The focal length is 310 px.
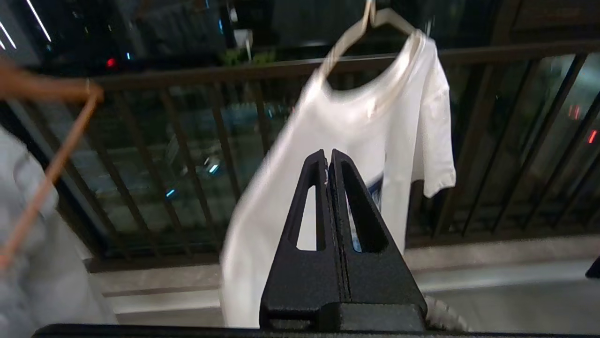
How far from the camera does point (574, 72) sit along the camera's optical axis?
34.41 inches

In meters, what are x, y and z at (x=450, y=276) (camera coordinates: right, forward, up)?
(0.672, 1.362, -0.464)

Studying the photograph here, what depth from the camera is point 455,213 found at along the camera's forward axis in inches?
49.30

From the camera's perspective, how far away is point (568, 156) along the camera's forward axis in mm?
1059

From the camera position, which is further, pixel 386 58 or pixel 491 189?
pixel 491 189

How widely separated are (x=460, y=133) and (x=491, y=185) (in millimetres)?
304

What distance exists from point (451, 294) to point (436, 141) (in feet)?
3.89

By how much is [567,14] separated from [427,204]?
0.73m

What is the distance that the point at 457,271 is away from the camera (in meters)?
1.35

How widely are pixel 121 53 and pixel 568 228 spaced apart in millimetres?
1794

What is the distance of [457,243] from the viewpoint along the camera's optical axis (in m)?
1.31

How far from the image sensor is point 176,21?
2.659 feet

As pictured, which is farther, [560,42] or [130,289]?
[130,289]

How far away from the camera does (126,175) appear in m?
1.09

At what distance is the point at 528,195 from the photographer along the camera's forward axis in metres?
1.21

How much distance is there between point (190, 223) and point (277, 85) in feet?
2.33

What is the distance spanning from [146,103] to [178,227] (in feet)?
1.81

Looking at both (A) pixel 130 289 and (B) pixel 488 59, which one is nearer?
(B) pixel 488 59

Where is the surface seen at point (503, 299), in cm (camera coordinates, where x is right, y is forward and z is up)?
(93.9, 139.9, -58.5)

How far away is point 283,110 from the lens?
931 mm

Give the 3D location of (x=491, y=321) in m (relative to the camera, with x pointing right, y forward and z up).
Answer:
(0.843, 1.333, -0.656)
